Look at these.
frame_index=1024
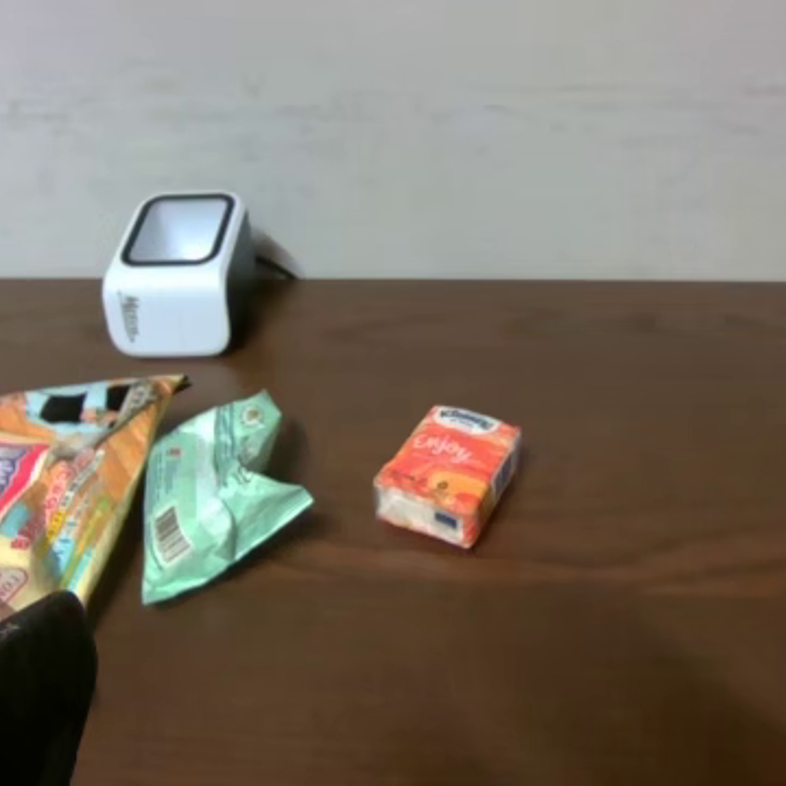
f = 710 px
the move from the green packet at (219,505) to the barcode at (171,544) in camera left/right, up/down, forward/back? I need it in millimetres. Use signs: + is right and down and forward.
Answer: -21, 17, -2
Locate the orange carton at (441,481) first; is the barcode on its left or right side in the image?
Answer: left
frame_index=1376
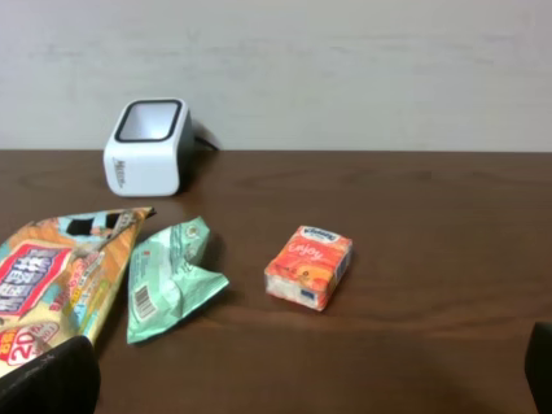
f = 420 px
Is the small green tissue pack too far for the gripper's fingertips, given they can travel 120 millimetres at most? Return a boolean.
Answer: True
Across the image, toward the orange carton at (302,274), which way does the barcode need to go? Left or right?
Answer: right
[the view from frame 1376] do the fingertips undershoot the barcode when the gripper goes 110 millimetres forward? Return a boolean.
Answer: True
